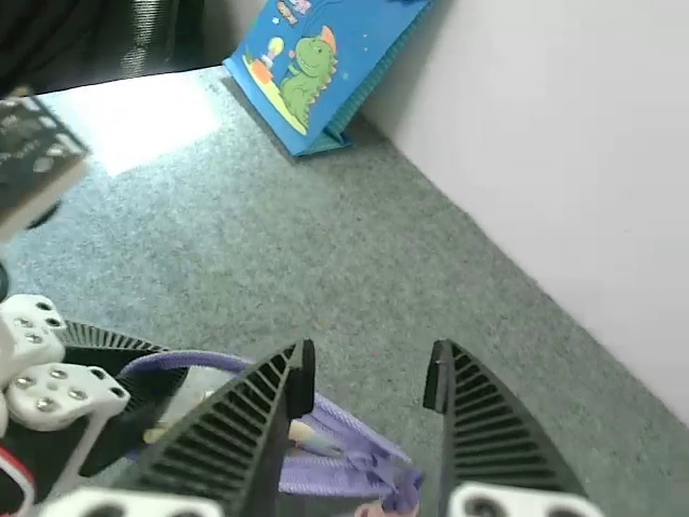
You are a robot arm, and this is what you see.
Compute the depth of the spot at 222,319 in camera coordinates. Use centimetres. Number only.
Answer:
42.2
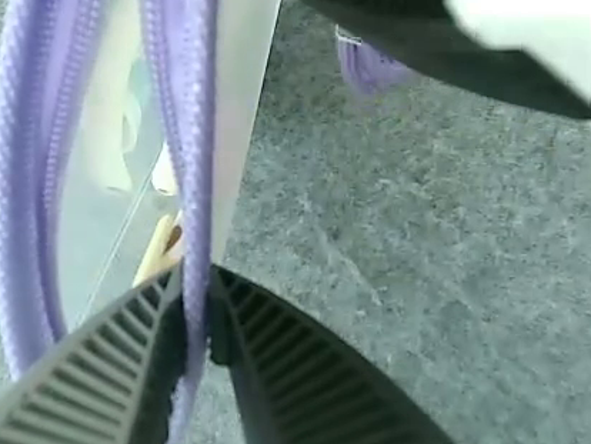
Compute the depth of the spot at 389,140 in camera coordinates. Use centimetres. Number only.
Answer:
25.2
